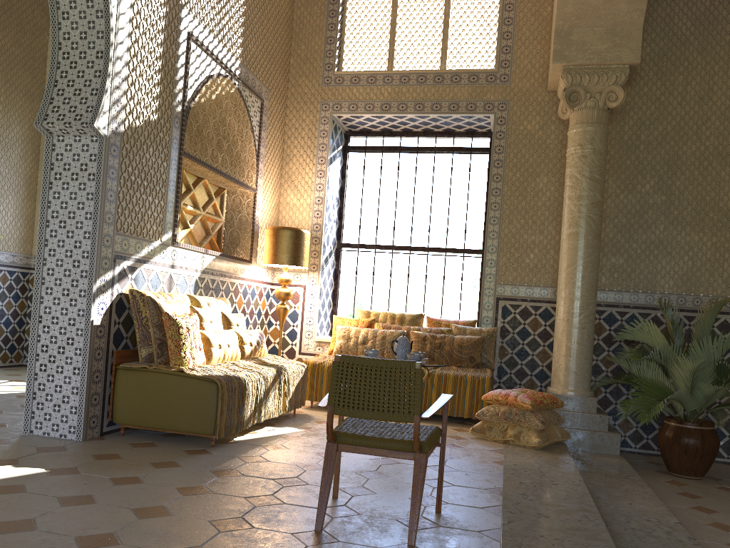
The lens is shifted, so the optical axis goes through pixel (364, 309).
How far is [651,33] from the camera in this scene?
998cm

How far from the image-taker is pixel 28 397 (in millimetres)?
6506

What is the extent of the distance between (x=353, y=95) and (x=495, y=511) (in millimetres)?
8115

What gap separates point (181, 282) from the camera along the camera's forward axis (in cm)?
814

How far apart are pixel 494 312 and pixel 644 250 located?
2.51 m

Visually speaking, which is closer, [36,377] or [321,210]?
[36,377]

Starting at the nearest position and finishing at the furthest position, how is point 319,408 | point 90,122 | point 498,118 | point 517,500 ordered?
point 517,500 < point 90,122 < point 319,408 < point 498,118

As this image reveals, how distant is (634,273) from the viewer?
392 inches

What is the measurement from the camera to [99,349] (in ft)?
21.6

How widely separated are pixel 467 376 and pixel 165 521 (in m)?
5.73

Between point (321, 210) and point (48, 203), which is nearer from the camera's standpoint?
point (48, 203)

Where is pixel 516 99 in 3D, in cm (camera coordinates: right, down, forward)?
(250, -346, 1043)

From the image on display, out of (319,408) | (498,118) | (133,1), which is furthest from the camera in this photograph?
(498,118)

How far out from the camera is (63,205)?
6.49 m

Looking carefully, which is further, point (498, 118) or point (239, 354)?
point (498, 118)

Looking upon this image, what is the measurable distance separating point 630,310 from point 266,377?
5.90m

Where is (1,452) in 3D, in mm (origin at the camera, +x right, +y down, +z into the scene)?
(-3305, 1304, 5744)

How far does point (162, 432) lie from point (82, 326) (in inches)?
60.0

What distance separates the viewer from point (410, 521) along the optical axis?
4.21 meters

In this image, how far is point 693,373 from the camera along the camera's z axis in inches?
311

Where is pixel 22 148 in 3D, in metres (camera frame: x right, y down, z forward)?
(-6.51, -3.05, 12.00)

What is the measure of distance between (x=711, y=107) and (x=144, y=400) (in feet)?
30.3

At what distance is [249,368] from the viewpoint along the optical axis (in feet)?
24.8
